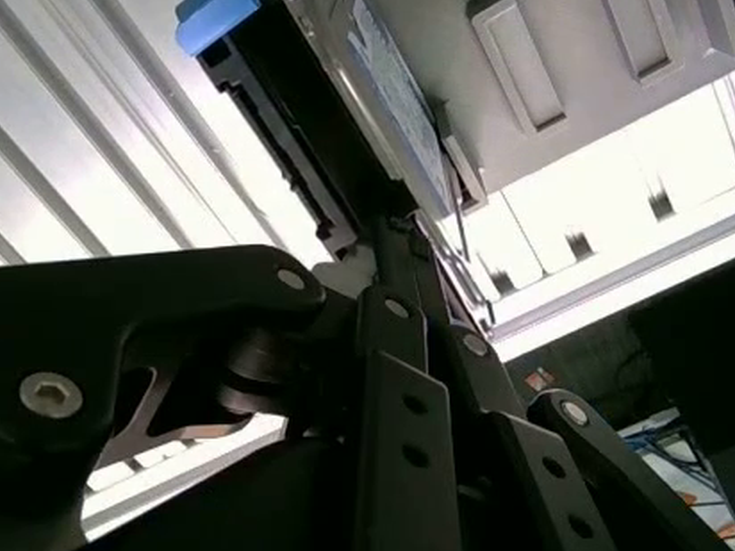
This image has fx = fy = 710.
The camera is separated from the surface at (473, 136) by 302 mm.
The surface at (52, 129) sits 309 mm from the camera.
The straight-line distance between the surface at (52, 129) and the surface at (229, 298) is 249 mm.
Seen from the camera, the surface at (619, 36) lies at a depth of 279 mm.
